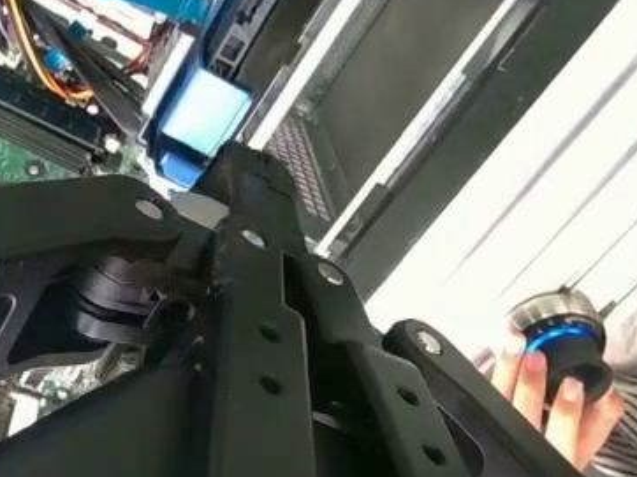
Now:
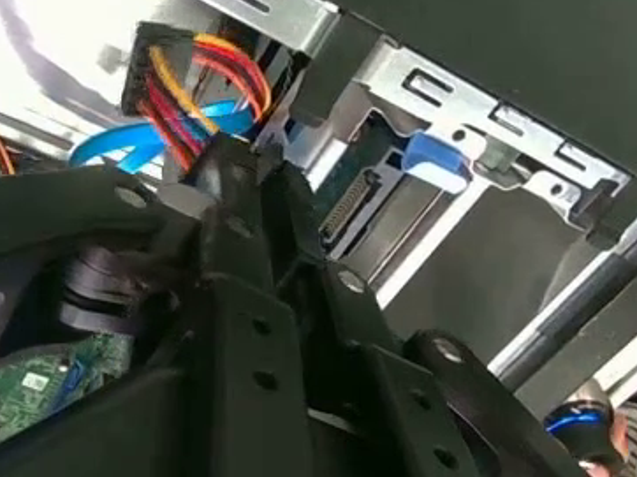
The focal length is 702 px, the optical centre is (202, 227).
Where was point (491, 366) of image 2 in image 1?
[422, 114]
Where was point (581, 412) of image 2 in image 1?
[569, 325]
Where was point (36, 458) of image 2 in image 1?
on the gripper
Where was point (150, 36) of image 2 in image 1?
out of view
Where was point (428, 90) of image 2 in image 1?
out of view
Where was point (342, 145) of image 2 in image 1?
out of view
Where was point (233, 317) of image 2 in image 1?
on the gripper
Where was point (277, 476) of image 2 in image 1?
on the gripper
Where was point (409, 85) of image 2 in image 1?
out of view
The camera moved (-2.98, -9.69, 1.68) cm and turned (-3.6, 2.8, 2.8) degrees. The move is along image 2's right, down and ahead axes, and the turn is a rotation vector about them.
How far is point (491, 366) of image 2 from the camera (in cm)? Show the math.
Same point in image 1: (422, 114)
Lens distortion: small
With the camera's turn undone = (422, 114) rotated by (3.6, -2.8, -2.8) degrees = (381, 60)
Shift in y = 60 − 366 = -306 px
Pixels from centre = 60 − 227 = -167 px
Depth = (focal length × move down − pixels from centre × move ahead) ÷ shift = (702 × (-9.69) − (-167) × 1.68) ÷ (-306) = (-6802.38 − (-280.56)) ÷ (-306) = -6521.82 ÷ (-306) = 21.3 cm
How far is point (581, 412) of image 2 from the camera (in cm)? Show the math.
Same point in image 1: (569, 325)
Lens distortion: small
With the camera's turn undone = (569, 325) rotated by (3.6, -2.8, -2.8) degrees = (528, 262)
Shift in y = 262 − 412 = -150 px
Pixels from centre = 262 − 227 = 35 px
Depth = (focal length × move down − pixels from centre × move ahead) ÷ shift = (702 × (-9.69) − 35 × 1.68) ÷ (-150) = (-6802.38 − 58.8) ÷ (-150) = -6861.18 ÷ (-150) = 45.7 cm
